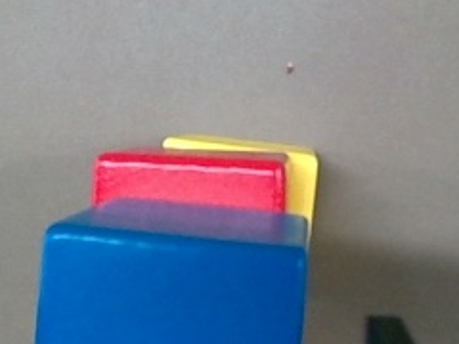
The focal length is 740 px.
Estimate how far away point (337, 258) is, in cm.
27.3
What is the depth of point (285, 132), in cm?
27.7
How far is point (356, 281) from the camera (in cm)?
27.2
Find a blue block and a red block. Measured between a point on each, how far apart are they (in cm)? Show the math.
Blue block: at (171, 304), depth ≈ 13.4 cm
Red block: at (218, 180), depth ≈ 18.2 cm
Gap in the image plane ≈ 1.8 cm
Depth gap = 18.2 − 13.4 = 4.8 cm
Distance = √(gap in the image plane² + depth gap²) = √(1.8² + 4.8²) = 5.1 cm
